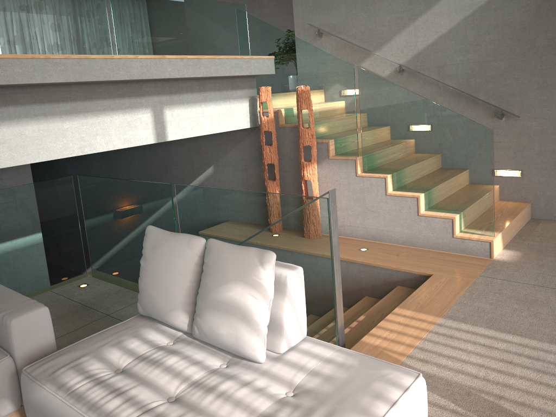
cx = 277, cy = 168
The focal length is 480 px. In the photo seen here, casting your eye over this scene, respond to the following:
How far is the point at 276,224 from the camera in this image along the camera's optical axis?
294 cm

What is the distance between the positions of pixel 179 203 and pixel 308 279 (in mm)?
1178

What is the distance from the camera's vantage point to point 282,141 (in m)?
5.43

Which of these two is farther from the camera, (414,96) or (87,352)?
(414,96)

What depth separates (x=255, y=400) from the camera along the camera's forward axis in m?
1.88

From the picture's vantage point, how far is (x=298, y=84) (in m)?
5.25

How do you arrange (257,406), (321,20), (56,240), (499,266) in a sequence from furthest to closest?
(321,20) → (56,240) → (499,266) → (257,406)

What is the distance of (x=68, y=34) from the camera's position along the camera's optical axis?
3698 millimetres

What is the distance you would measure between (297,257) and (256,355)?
832mm

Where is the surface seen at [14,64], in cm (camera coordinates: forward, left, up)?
(321, 176, 69)

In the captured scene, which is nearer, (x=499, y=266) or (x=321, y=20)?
(x=499, y=266)

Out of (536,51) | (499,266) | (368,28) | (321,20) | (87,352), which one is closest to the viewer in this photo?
(87,352)

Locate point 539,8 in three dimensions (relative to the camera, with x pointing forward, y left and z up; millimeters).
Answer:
(4846, -2640, 1614)

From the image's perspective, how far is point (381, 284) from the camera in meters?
4.28

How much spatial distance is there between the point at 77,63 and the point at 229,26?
1.91 m

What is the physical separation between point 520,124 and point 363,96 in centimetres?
180

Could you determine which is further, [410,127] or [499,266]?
[410,127]

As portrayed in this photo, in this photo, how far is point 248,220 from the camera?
3.08 metres

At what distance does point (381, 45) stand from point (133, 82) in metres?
3.19

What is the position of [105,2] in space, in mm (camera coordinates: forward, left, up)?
(3925, 1415, 1356)

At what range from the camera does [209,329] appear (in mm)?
2283

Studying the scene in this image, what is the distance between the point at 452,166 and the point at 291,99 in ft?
6.23

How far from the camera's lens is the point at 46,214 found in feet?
13.8
